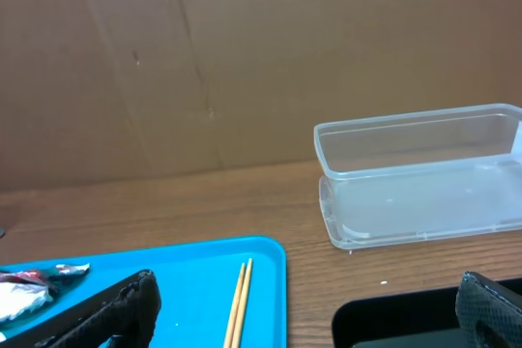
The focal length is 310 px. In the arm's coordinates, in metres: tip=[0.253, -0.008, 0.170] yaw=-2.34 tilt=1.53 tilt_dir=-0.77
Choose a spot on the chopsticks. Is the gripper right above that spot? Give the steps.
Chopsticks: pixel (238, 304)
Going straight down, the gripper lands: below the picture
Error right in the picture ≈ -0.089 m
Error up in the picture ≈ 0.154 m
Picture right, in the arm's axes = (cos(yaw), sin(yaw)) = (cos(-2.34), sin(-2.34)) = (-0.696, -0.718)
Picture up, in the arm's axes = (-sin(yaw), cos(yaw)) = (0.718, -0.696)
Move = error right × picture right + error up × picture up = -0.089 × (-0.696, -0.718) + 0.154 × (0.718, -0.696) = (0.173, -0.043) m
Goal = tip + move = (0.253, -0.008) + (0.173, -0.043) = (0.426, -0.051) m
Distance to move = √(0.173² + (-0.043)²) = 0.178 m
Lined up (within 0.02 m)? 0.178 ≥ 0.02, so no
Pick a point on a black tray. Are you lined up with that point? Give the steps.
Black tray: pixel (406, 319)
Going straight down, the gripper lands: below the picture
Error right in the picture ≈ 0.068 m
Error up in the picture ≈ 0.113 m
Picture right, in the arm's axes = (cos(yaw), sin(yaw)) = (cos(-2.34), sin(-2.34)) = (-0.696, -0.718)
Picture up, in the arm's axes = (-sin(yaw), cos(yaw)) = (0.718, -0.696)
Move = error right × picture right + error up × picture up = 0.068 × (-0.696, -0.718) + 0.113 × (0.718, -0.696) = (0.034, -0.127) m
Goal = tip + move = (0.253, -0.008) + (0.034, -0.127) = (0.287, -0.135) m
Distance to move = √(0.034² + (-0.127)²) = 0.131 m
Lined up (within 0.02 m)? 0.131 ≥ 0.02, so no
